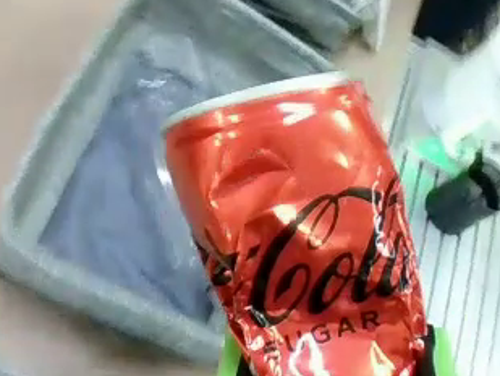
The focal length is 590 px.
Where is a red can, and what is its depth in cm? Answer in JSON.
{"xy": [287, 185], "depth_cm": 12.1}
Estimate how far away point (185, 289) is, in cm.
49.0
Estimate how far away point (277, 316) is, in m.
0.123
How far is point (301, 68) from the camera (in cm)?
54.5
